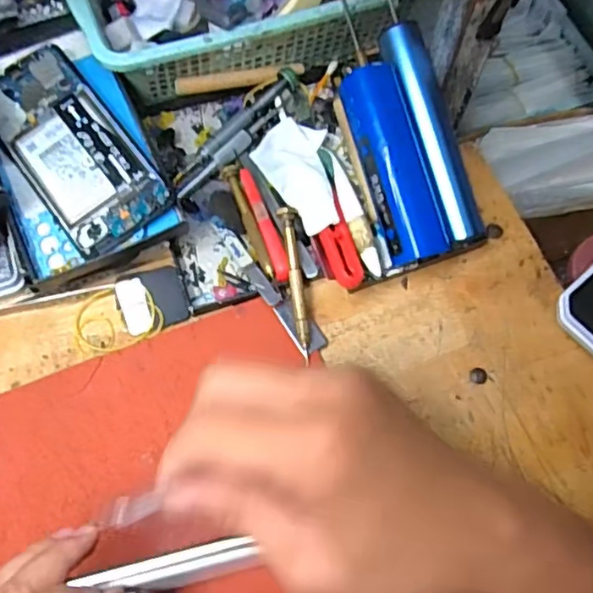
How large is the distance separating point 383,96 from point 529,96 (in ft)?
0.875

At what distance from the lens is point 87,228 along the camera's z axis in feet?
1.259

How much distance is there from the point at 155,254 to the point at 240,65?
15.5cm

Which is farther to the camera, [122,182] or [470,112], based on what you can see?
[470,112]

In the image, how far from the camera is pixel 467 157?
0.456m

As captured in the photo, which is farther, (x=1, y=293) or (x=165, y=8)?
(x=165, y=8)

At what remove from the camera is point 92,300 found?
40.9cm

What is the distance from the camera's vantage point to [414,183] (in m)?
0.399

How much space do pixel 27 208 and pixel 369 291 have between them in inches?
9.25

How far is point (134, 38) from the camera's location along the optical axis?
0.429 metres

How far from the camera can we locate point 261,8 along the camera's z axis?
44.9 centimetres

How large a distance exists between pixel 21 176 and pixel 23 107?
0.048 m

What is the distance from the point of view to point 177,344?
395mm

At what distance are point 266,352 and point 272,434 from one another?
18.8 cm

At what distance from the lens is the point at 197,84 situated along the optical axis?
448 millimetres

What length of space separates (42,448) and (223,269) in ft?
0.535

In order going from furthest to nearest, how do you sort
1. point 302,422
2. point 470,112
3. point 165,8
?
point 470,112, point 165,8, point 302,422

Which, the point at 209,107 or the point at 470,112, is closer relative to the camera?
the point at 209,107

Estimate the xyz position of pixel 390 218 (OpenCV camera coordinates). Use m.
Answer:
(0.061, -0.051, 0.399)

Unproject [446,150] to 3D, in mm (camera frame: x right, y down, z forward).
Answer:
(101, -99, 415)

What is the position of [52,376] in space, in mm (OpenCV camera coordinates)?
(-159, 52, 387)

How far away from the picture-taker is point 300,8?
1.364 ft

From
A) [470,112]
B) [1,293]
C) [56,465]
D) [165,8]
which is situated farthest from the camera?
[470,112]
